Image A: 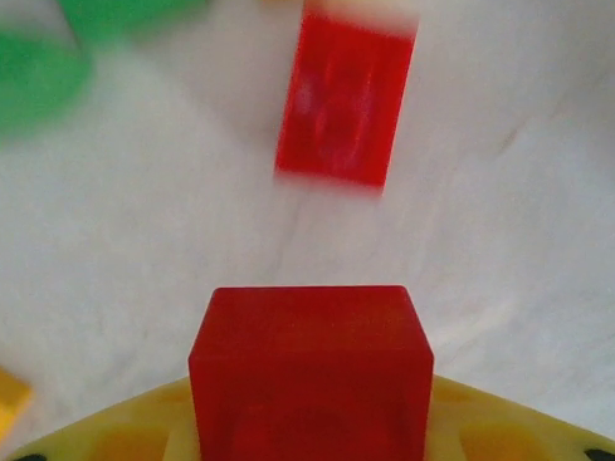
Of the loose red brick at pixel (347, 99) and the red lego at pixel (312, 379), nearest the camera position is the red lego.
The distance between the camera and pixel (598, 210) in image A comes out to 171 millimetres.
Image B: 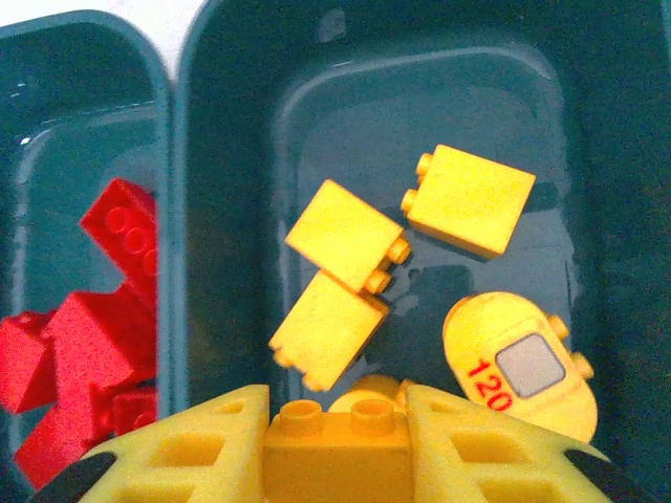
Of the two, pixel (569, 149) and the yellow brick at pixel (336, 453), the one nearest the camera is the yellow brick at pixel (336, 453).
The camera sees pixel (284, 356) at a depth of 170 millimetres.
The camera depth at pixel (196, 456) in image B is 71 millimetres.
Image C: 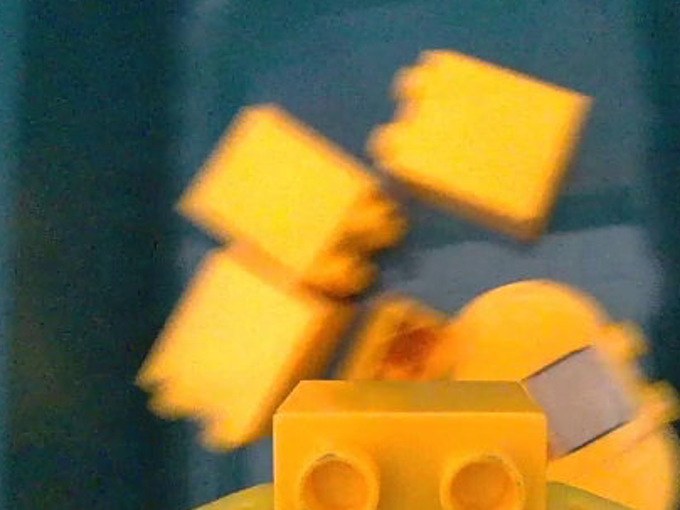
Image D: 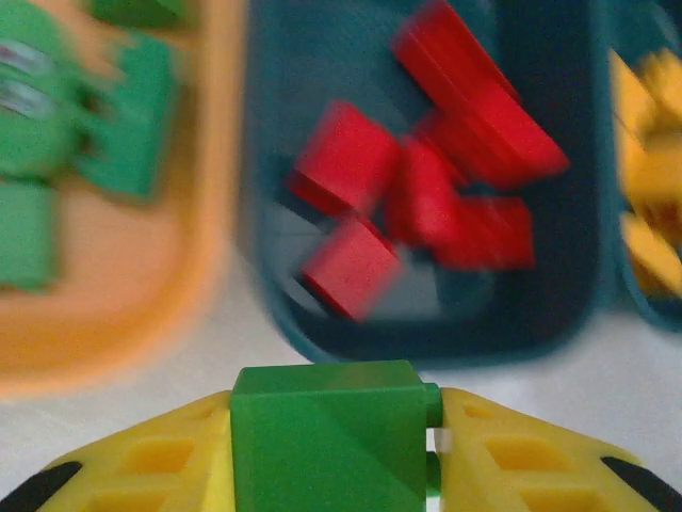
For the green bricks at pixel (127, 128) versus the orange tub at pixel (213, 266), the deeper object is the green bricks.
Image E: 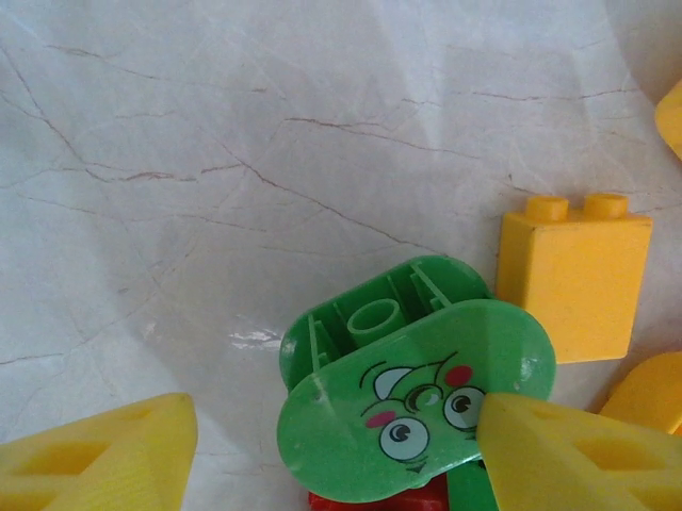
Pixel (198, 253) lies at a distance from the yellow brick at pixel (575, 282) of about 94 millimetres.
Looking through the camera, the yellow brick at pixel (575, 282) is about 102 millimetres away.
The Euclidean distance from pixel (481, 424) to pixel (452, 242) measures 46 millimetres.
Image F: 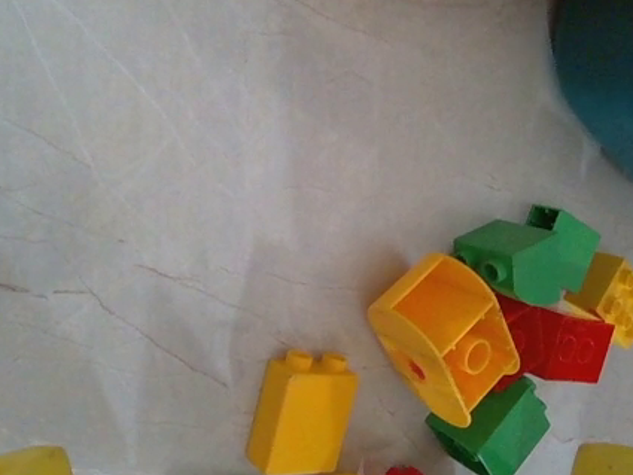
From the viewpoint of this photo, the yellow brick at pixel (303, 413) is 203 millimetres away.
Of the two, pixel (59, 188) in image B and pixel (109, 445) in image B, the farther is pixel (59, 188) in image B.
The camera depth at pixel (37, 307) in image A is 160 millimetres.
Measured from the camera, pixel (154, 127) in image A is 154 millimetres away.
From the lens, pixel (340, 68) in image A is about 134 millimetres away.
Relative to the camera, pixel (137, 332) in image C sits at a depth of 185 millimetres.
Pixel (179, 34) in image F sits 171 millimetres from the camera.
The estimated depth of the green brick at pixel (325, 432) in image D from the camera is 78 millimetres.
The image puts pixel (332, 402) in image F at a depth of 210 millimetres.
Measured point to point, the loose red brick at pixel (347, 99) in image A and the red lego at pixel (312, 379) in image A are 93 millimetres apart.
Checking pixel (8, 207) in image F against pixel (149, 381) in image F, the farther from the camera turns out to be pixel (149, 381) in image F.
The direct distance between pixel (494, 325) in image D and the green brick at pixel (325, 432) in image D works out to 165 millimetres.
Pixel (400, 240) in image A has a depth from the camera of 167 millimetres.
